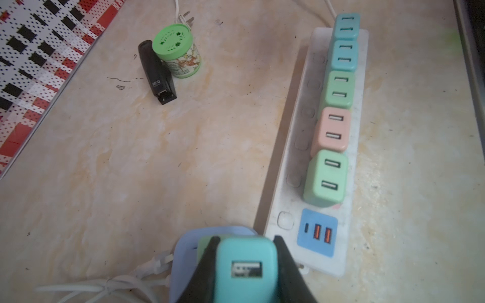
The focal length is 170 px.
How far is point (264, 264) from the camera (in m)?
0.07
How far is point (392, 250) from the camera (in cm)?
17.7
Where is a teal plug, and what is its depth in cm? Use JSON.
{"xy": [246, 256], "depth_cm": 7.1}
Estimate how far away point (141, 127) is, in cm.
29.6
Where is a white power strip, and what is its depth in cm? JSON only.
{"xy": [288, 204], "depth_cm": 18.2}
